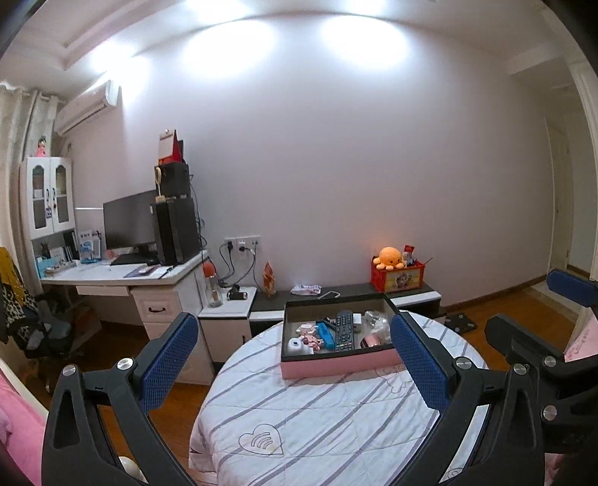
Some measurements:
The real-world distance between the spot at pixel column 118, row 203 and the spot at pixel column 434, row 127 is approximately 7.7 ft.
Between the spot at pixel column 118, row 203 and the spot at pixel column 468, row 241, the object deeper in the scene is the spot at pixel column 468, row 241.
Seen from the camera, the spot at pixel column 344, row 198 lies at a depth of 4.8 ft.
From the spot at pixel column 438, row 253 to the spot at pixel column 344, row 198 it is 2.8 ft.
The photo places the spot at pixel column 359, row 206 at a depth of 4.9 ft.
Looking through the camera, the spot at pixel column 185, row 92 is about 4.2 ft away.
